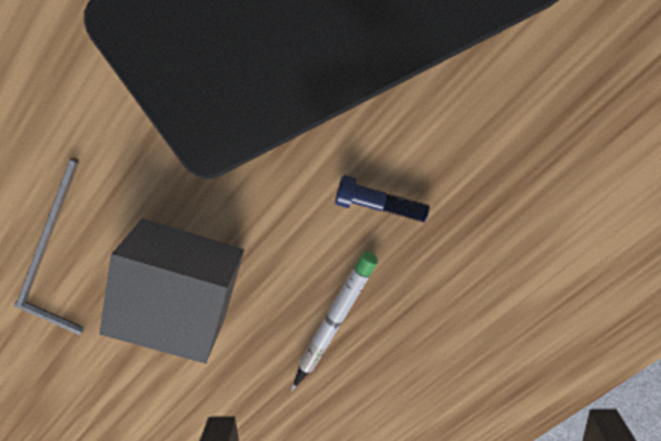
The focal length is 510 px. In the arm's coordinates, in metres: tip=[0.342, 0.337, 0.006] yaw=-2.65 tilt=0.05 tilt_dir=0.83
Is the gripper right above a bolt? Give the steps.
Bolt: at (379, 200)
Going straight down, the gripper lands at: (398, 206)
Offset right in the image ≈ -0.007 m
Offset up in the image ≈ 0.002 m
Image right, in the arm's axes = (cos(yaw), sin(yaw)) = (cos(-2.65), sin(-2.65)) = (-0.882, -0.472)
Image up, in the arm's axes = (-sin(yaw), cos(yaw)) = (0.472, -0.882)
Move = offset right × image right + offset up × image up = -0.007 × (-0.882, -0.472) + 0.002 × (0.472, -0.882) = (0.007, 0.002) m
Target = tip + move = (0.342, 0.337) + (0.007, 0.002) = (0.349, 0.339) m
Distance to move = √(0.007² + 0.002²) = 0.007 m
Lined up (within 0.02 m)? 0.007 < 0.02, so yes
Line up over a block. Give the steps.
Block: at (169, 290)
Going straight down, the gripper lands at: (398, 206)
Offset right in the image ≈ -0.087 m
Offset up in the image ≈ -0.027 m
Image right, in the arm's axes = (cos(yaw), sin(yaw)) = (cos(-2.65), sin(-2.65)) = (-0.882, -0.472)
Image up, in the arm's axes = (-sin(yaw), cos(yaw)) = (0.472, -0.882)
Move = offset right × image right + offset up × image up = -0.087 × (-0.882, -0.472) + (-0.027) × (0.472, -0.882) = (0.064, 0.065) m
Target = tip + move = (0.342, 0.337) + (0.064, 0.065) = (0.406, 0.402) m
Distance to move = √(0.064² + 0.065²) = 0.091 m
Lined up before the move (within 0.02 m)? 0.091 ≥ 0.02, so no
